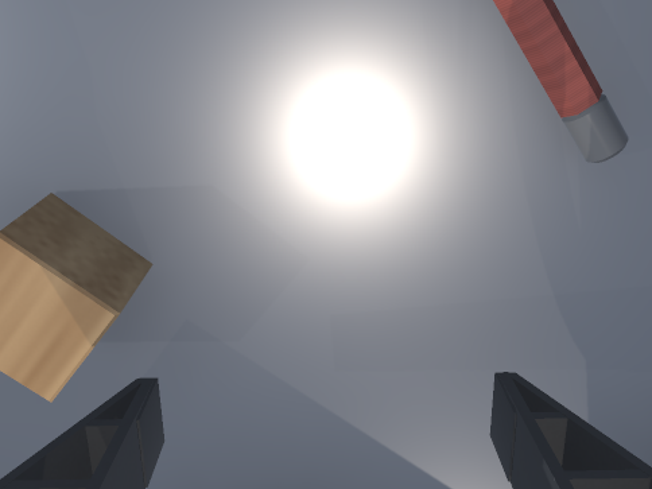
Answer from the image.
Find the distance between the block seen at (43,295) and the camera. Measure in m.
The estimated depth of the block seen at (43,295) from the camera is 0.16 m.

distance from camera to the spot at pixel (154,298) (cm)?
The camera is separated from the spot at pixel (154,298) by 19 cm.

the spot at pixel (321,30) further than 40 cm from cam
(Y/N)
N

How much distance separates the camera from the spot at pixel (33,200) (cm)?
The distance from the camera to the spot at pixel (33,200) is 18 cm.

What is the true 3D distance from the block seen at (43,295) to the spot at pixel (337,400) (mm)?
The distance from the block seen at (43,295) to the spot at pixel (337,400) is 85 mm.

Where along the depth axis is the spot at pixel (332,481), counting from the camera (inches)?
The spot at pixel (332,481) appears at a camera distance of 8 in.

